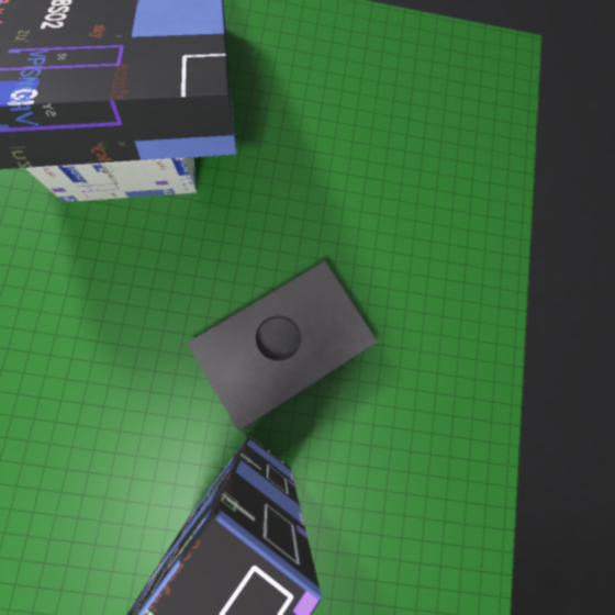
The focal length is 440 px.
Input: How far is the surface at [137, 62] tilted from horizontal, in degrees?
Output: 24
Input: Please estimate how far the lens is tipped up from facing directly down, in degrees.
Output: 11
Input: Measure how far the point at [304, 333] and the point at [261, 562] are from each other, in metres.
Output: 0.197
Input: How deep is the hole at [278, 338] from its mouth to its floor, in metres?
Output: 0.015
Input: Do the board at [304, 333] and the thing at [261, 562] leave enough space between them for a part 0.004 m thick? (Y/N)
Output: Y
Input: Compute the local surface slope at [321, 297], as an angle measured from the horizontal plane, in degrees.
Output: 0
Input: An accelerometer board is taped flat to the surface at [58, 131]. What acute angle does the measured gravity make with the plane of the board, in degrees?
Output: 24
